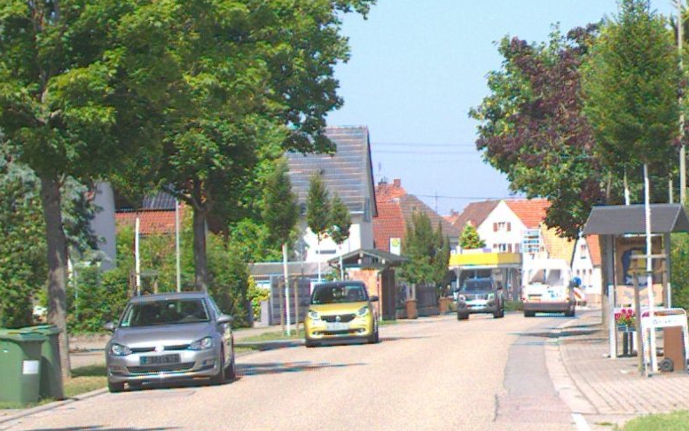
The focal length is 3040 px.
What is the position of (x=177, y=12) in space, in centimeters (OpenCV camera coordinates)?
(-256, -308, 4699)

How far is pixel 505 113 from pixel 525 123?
68 cm

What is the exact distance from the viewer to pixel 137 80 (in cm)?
4775

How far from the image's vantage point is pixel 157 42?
157 ft

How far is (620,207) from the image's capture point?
65442 millimetres

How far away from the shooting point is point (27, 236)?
71.4m

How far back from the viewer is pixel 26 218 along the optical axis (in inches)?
2852

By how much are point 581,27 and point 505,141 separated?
12.3 meters

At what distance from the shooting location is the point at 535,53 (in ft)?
253

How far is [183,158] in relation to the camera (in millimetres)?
61606

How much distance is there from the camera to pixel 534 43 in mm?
77046

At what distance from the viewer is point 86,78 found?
165 feet

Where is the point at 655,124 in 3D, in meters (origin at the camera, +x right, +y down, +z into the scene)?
(4.72, -1.38, 45.94)

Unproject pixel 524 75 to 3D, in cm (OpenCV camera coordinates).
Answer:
(456, -351, 7718)
